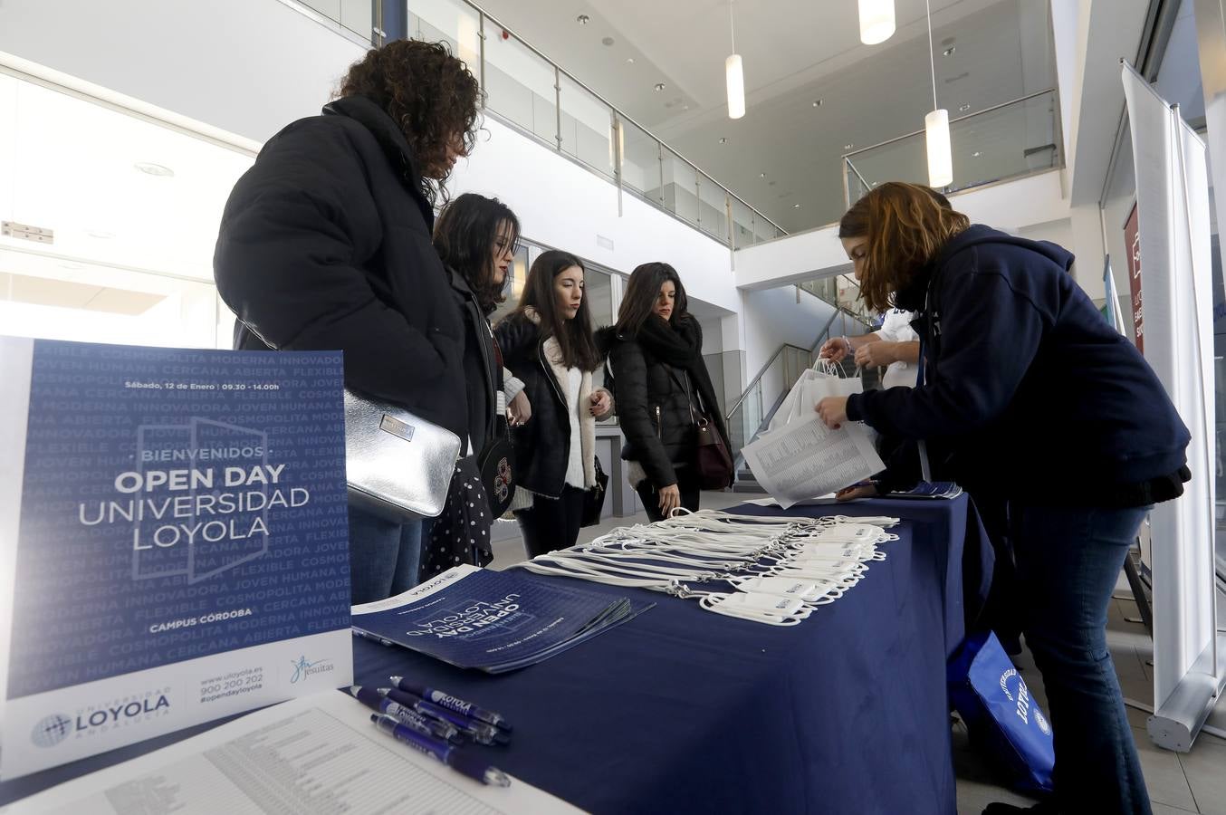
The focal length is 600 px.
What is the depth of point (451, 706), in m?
0.41
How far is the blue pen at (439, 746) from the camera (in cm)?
35.3
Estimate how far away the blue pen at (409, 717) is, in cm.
39.7
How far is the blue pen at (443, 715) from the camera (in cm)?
39.0
